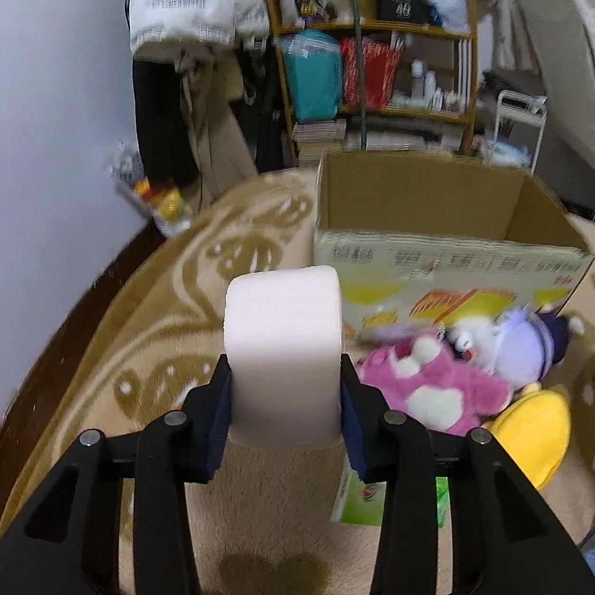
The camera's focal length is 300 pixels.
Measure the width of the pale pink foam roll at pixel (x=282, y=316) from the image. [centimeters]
Somewhere near 4.1 centimeters.
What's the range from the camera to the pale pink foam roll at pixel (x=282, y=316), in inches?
Maybe 4.3 inches.
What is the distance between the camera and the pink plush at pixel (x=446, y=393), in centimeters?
Roughly 16.8 centimeters.
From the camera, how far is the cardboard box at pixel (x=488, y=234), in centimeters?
That's 29.9 centimeters.
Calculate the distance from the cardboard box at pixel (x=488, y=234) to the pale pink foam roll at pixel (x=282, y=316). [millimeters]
Around 328 millimeters, point to point.
